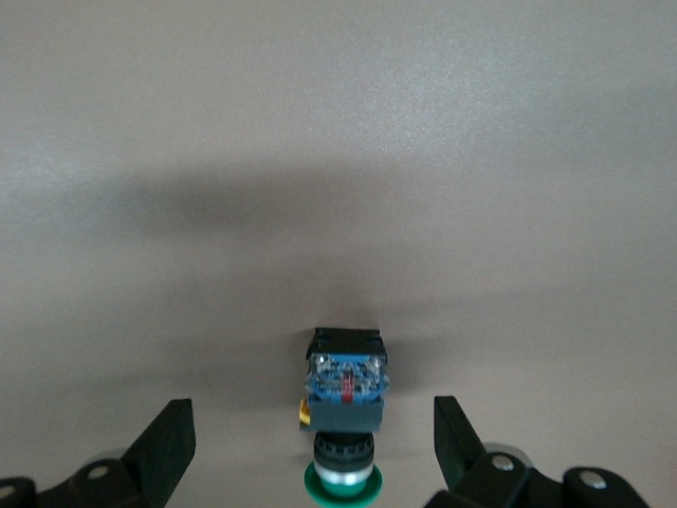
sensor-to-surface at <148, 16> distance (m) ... 0.166
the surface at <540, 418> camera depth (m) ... 0.211
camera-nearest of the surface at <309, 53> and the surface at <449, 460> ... surface at <449, 460>
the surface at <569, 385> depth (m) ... 0.207
